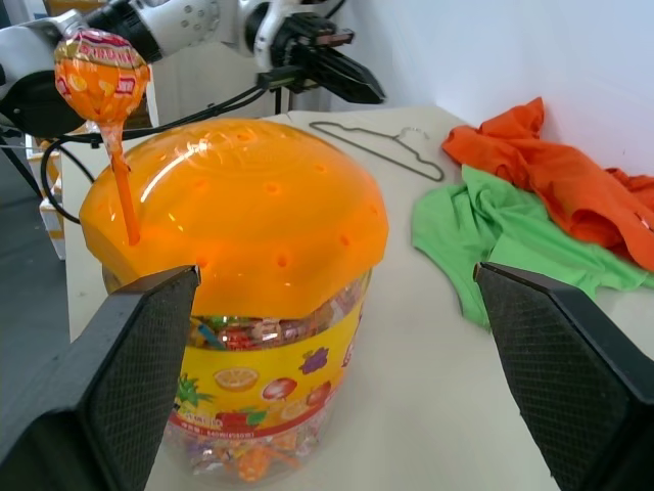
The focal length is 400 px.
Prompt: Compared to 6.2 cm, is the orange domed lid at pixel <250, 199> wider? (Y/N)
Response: Y.

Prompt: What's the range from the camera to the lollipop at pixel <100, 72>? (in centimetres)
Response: 11.9 cm.

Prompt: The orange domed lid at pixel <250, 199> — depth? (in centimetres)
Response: 16.5 cm.

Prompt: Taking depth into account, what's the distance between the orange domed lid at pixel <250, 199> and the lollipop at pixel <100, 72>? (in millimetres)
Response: 68 mm.

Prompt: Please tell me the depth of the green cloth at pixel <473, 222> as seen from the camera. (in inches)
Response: 21.4 in.

